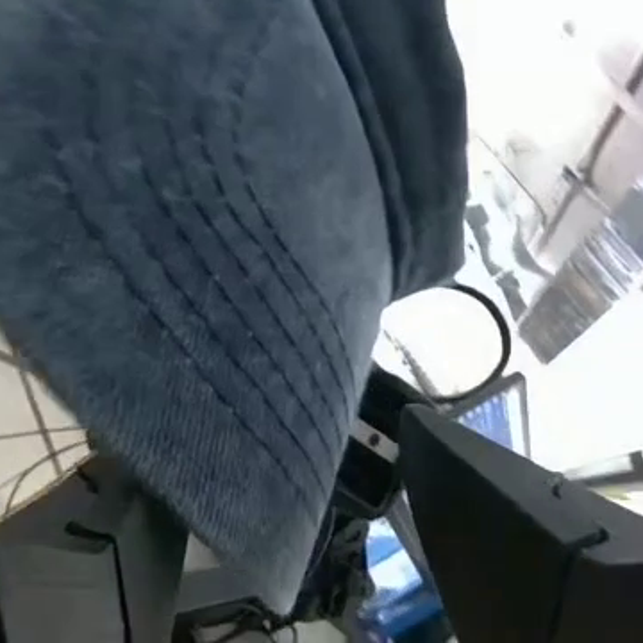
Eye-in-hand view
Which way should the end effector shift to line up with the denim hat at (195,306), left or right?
left
